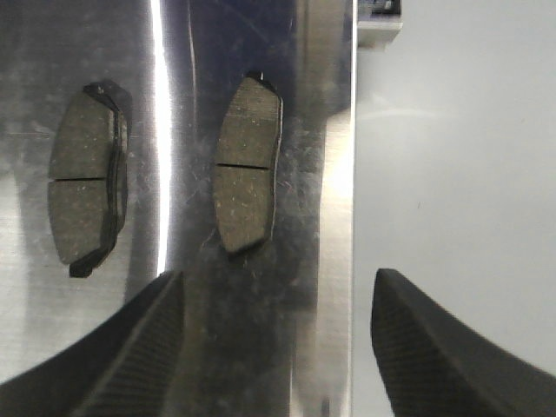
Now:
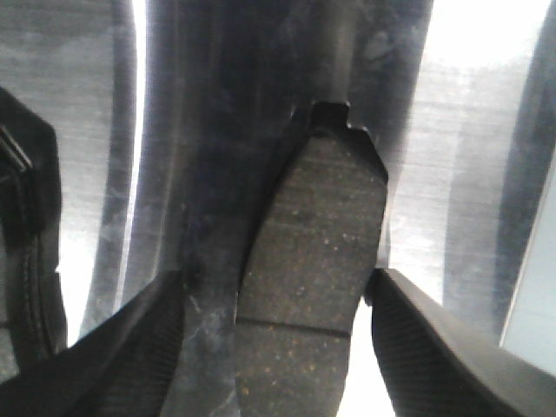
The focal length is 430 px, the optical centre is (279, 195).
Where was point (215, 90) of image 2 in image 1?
[198, 74]
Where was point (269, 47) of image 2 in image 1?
[222, 54]
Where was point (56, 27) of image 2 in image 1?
[129, 53]
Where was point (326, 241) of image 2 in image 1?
[253, 121]
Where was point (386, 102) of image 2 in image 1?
[276, 71]
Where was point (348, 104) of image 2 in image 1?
[260, 74]
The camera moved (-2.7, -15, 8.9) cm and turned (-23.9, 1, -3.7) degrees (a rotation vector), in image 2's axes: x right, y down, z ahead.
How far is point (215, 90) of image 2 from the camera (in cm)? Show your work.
In image 1: (198, 74)
Lens distortion: small
Corrected for the turn = (198, 74) rotated by (23.9, -1, 3.7) degrees = (185, -169)
Disparity in y = -169 - 90 = -259 px
Pixels from centre = -169 - 195 = -364 px
Depth = (focal length * move down - pixels from centre * move ahead) / disparity = (430 * (-15) - (-364) * 8.9) / (-259) = (-6450 - (-3239.6)) / (-259) = -3210.4 / (-259) = 12.4 cm
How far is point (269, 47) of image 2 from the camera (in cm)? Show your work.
In image 1: (222, 54)
Lens distortion: small
Corrected for the turn = (222, 54) rotated by (23.9, -1, 3.7) degrees = (216, -199)
Disparity in y = -199 - 47 = -246 px
Pixels from centre = -199 - 195 = -394 px
Depth = (focal length * move down - pixels from centre * move ahead) / disparity = (430 * (-15) - (-394) * 8.9) / (-246) = (-6450 - (-3506.6)) / (-246) = -2943.4 / (-246) = 12.0 cm
